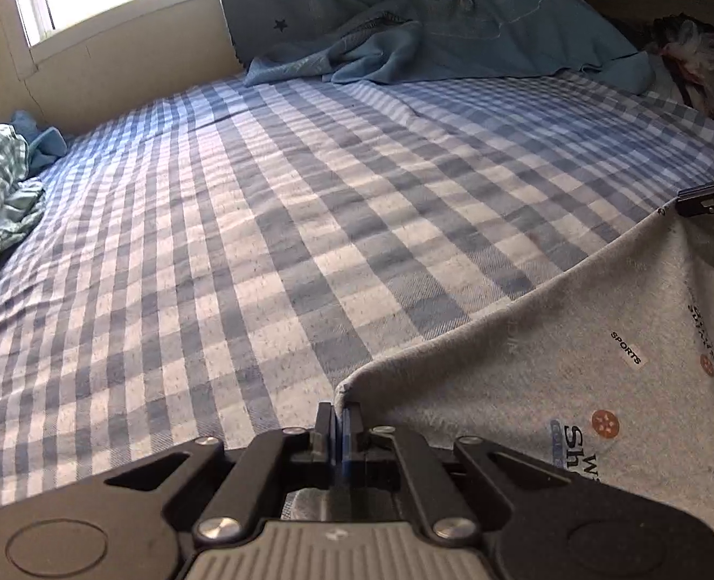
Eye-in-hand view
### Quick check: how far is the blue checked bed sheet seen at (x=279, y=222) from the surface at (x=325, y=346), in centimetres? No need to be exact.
~14 centimetres

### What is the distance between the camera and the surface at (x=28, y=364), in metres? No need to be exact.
~0.24 metres

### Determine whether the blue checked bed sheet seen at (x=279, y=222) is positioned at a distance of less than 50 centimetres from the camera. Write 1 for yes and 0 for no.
1

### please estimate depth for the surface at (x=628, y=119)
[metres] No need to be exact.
~0.50 metres

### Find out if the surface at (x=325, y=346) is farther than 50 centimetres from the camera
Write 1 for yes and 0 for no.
0

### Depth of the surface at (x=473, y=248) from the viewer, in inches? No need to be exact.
~11 inches

